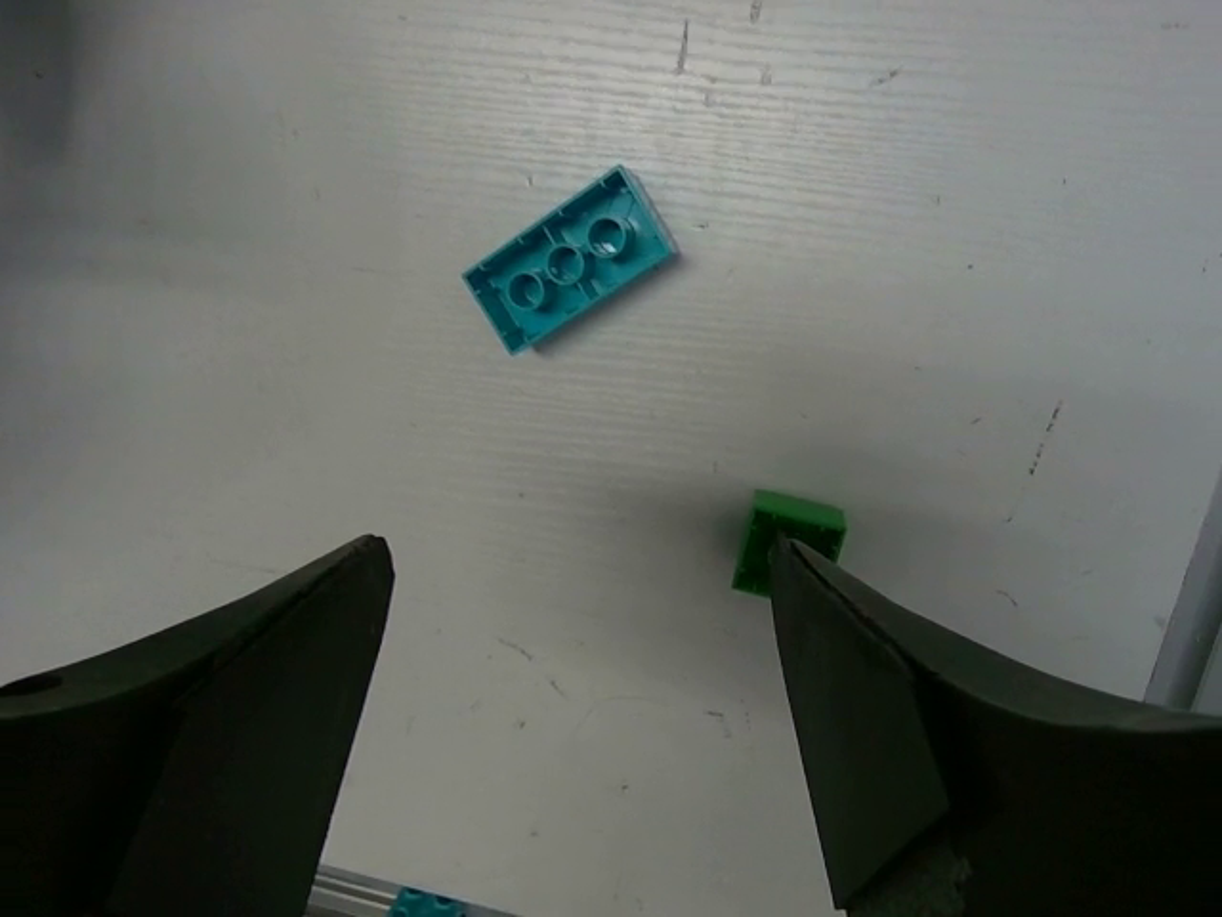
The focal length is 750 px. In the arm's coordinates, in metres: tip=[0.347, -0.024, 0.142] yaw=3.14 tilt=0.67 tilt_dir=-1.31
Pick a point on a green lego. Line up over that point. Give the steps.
Green lego: pixel (812, 524)
Where the gripper would land: (667, 432)
Error right in the image ≈ 0.051 m
Error up in the image ≈ -0.025 m
Image right, in the arm's axes = (cos(yaw), sin(yaw)) = (cos(3.14), sin(3.14)) = (-1.000, 0.002)
Image up, in the arm's axes = (-sin(yaw), cos(yaw)) = (-0.002, -1.000)
Move = error right × image right + error up × image up = 0.051 × (-1.000, 0.002) + (-0.025) × (-0.002, -1.000) = (-0.051, 0.025) m
New position = tip + move = (0.347, -0.024) + (-0.051, 0.025) = (0.296, 0.001) m
Length of the move = √((-0.051)² + 0.025²) = 0.057 m
Lined up before the move (within 0.02 m)? 0.057 ≥ 0.02, so no
